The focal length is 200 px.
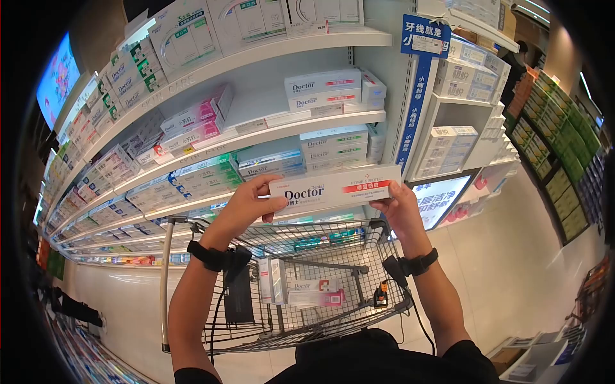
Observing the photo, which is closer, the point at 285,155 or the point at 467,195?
the point at 285,155

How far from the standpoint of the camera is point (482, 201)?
116.9 centimetres

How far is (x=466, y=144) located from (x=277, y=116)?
676 millimetres

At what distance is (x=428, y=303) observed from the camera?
1.006 feet

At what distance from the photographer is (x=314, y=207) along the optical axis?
0.327 meters

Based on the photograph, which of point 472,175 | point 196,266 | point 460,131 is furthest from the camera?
point 472,175

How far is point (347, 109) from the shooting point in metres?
0.536

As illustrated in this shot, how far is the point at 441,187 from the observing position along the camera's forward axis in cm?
83.9

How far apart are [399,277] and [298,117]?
1.597ft

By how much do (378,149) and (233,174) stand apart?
542 millimetres

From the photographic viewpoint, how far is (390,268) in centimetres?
35.1

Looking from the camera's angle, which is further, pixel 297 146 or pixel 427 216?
pixel 427 216

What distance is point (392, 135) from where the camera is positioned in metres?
0.595

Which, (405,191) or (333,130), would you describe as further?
(333,130)

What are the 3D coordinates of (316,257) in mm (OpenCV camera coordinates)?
(-2, 292, 950)

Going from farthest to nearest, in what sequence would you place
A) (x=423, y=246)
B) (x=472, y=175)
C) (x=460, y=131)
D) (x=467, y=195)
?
(x=467, y=195) > (x=472, y=175) > (x=460, y=131) > (x=423, y=246)

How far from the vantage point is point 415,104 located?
439mm

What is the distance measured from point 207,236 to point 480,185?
1.504m

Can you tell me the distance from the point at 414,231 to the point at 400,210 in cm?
4.8

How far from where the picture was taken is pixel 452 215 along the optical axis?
1.257 meters

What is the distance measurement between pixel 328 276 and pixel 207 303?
2.289ft

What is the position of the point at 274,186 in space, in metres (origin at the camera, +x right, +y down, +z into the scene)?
(-0.068, -0.020, 0.311)

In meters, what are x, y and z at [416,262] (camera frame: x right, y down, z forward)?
(0.186, 0.117, 0.320)
